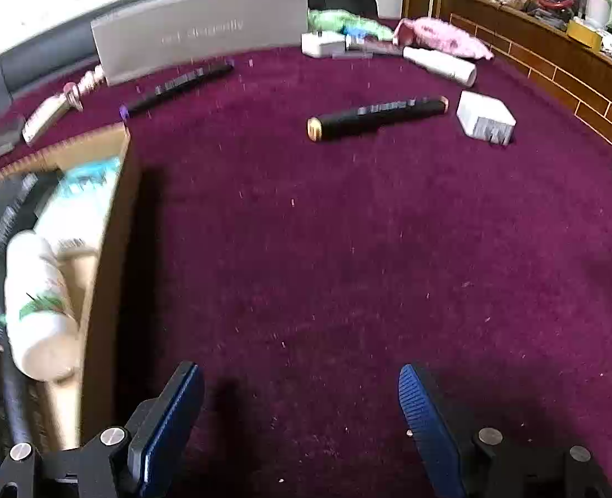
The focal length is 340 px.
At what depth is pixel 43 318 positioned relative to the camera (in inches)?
4.27

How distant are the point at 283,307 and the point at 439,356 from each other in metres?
0.074

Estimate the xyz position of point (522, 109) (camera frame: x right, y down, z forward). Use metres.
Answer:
(0.261, -0.176, 0.327)

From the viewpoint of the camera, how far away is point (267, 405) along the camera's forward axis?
12.3 cm

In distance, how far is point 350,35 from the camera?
0.441 m

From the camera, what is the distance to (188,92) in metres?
0.326

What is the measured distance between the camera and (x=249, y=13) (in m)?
0.371

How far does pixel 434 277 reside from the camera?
165 mm

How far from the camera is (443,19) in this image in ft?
3.684

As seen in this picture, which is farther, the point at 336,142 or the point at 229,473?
the point at 336,142

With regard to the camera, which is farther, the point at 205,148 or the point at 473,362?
the point at 205,148

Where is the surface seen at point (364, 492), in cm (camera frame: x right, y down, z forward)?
(2.2, 8.8, 9.9)

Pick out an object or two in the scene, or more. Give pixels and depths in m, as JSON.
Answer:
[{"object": "cardboard box", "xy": [106, 260], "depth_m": 0.136}, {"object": "grey box", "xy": [200, 30], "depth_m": 0.368}]

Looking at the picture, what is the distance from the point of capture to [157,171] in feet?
0.748

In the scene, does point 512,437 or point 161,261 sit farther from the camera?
point 161,261

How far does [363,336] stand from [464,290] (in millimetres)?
61

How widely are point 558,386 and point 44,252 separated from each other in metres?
0.269
